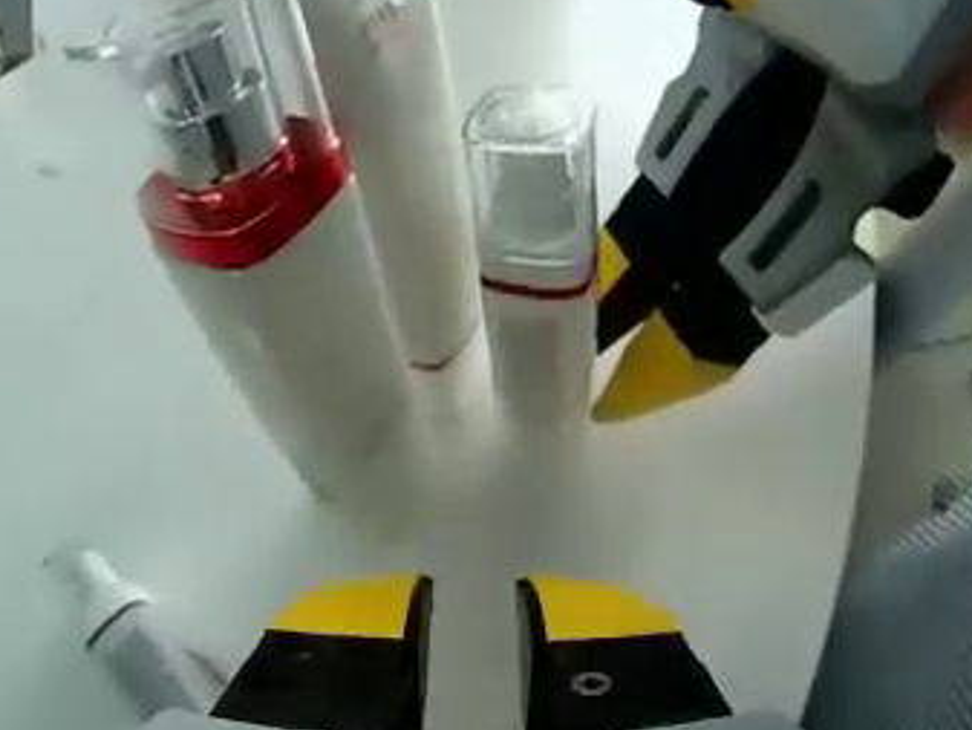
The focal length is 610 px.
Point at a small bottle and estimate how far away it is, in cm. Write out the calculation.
Position in the image: (532, 281)
Opposite edges: (478, 259), (596, 254)
Span in pixels = sqrt((596 - 478)^2 + (259 - 254)^2) = 118 px
Real span: about 2.8 cm
Depth = focal length * real span / span in pixels = 610 * 2.8 / 118 = 14.5 cm
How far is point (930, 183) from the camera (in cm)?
10.6
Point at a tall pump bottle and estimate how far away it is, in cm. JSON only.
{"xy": [258, 232], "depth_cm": 10.8}
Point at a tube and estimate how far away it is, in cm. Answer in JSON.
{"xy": [379, 88], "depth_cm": 13.0}
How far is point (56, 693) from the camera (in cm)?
14.9
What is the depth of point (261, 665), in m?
0.07
